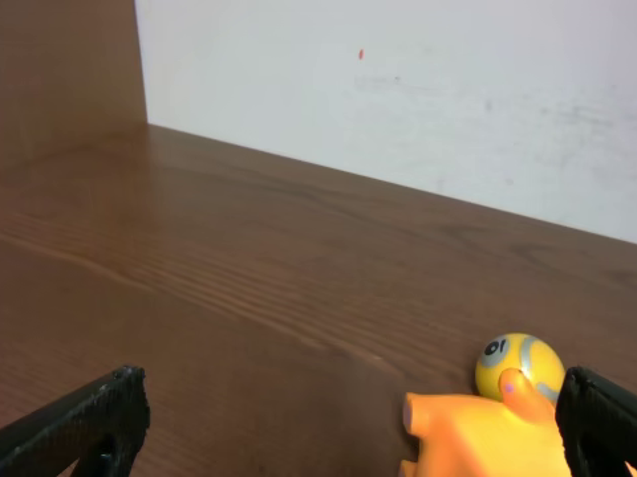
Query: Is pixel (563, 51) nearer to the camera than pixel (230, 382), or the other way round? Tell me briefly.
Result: Of pixel (230, 382) and pixel (563, 51), the lower depth value goes to pixel (230, 382).
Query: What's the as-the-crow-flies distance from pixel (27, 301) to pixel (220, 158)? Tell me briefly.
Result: As the crow flies, pixel (27, 301) to pixel (220, 158) is 34.2 cm.
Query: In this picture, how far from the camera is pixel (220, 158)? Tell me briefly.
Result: Relative to the camera, pixel (220, 158) sits at a depth of 64.1 cm.
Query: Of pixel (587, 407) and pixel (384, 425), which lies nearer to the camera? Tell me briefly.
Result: Between pixel (587, 407) and pixel (384, 425), the lens is nearest to pixel (587, 407).
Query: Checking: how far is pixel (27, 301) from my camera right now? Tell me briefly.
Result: Looking through the camera, pixel (27, 301) is about 35.7 cm away.
